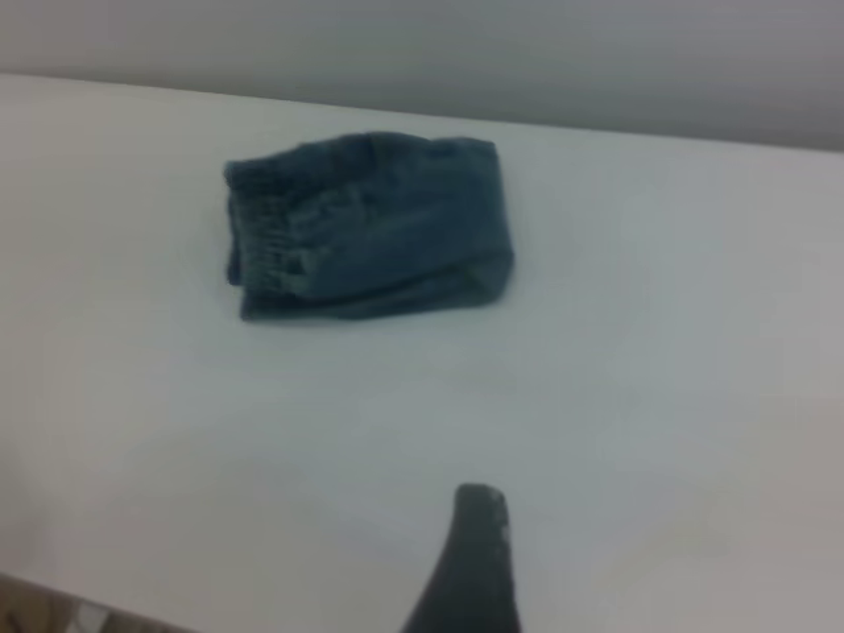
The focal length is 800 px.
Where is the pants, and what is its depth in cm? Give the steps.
Pixel: (371, 223)
Opposite edges: (231, 241), (505, 210)
Span in pixels = sqrt((505 - 231)^2 + (241 - 210)^2) = 276 px
True span ≈ 25.9 cm
Depth = focal length * true span / span in pixels = 800 * 25.9 / 276 = 75.1 cm
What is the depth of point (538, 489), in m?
0.59
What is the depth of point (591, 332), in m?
0.67
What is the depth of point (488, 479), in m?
0.60
